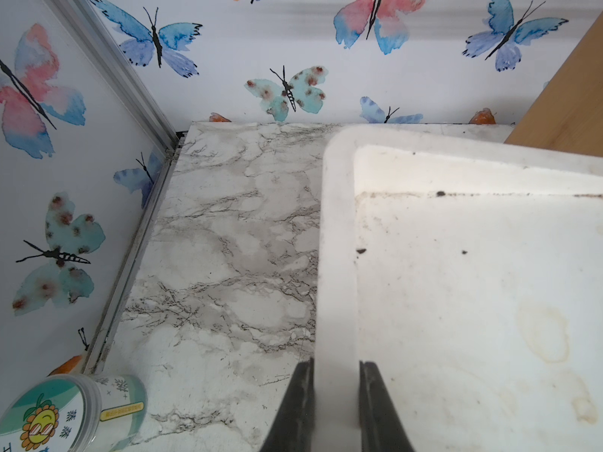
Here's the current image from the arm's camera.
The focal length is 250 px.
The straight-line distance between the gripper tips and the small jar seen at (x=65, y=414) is 30.3 cm.
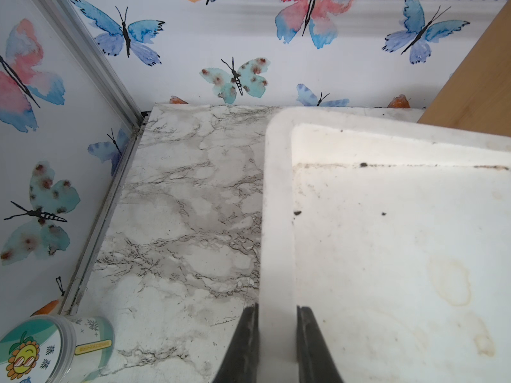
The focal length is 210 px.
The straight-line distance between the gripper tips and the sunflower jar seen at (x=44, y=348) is 30.6 cm.
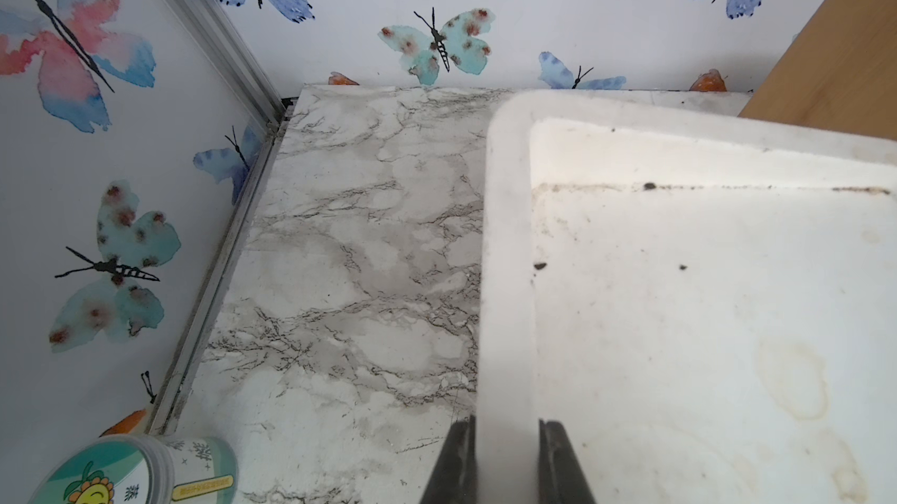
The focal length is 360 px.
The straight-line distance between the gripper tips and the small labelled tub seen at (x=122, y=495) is 30.4 cm.
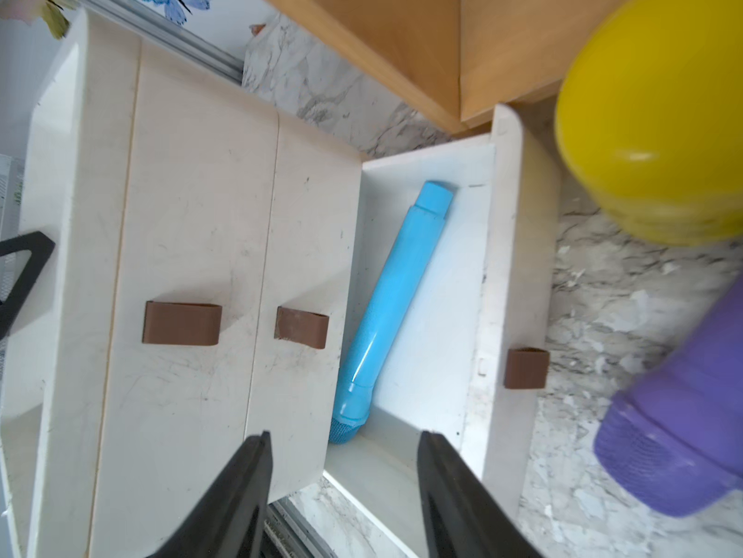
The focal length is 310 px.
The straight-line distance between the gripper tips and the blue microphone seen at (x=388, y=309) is 18.7 cm.
